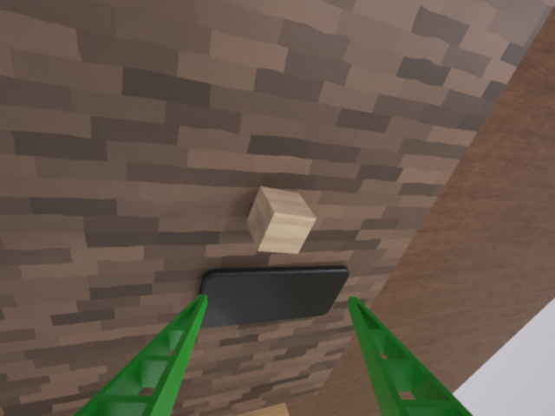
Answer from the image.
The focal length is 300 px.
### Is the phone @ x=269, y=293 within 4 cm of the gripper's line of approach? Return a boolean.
false

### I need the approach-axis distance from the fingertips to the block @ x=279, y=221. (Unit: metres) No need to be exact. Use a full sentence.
The approach-axis offset between the TCP and the block @ x=279, y=221 is 0.07 m.

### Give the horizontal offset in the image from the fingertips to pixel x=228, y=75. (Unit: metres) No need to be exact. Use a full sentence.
The side offset from the fingertips to pixel x=228, y=75 works out to 0.03 m to the left.

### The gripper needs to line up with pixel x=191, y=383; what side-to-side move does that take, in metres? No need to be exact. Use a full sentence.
The horizontal offset in the image from the tool tip to pixel x=191, y=383 is 0.10 m to the left.

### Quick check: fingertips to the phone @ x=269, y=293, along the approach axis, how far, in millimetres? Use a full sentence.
Along where the gripper points, the separation between its tips and the phone @ x=269, y=293 is 123 mm.

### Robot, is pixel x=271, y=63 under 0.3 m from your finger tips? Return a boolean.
true

